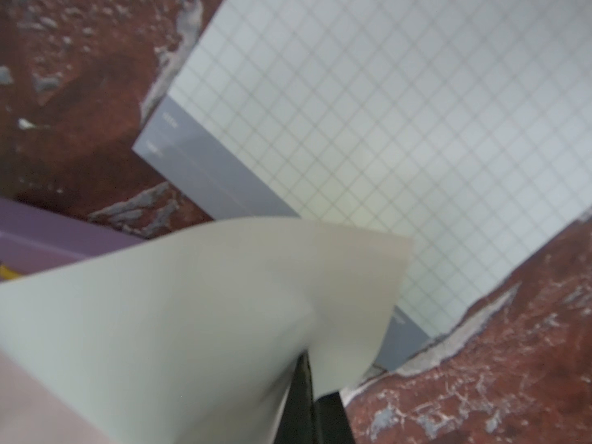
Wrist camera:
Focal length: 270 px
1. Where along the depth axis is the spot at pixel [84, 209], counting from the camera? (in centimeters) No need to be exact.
9 cm
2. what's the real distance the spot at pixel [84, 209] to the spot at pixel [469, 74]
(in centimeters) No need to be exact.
11 cm
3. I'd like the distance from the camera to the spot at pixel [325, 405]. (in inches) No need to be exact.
3 in
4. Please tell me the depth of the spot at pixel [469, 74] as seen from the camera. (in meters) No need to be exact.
0.06 m
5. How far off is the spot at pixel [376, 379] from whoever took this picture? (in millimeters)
98 mm
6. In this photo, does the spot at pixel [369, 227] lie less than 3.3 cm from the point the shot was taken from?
no
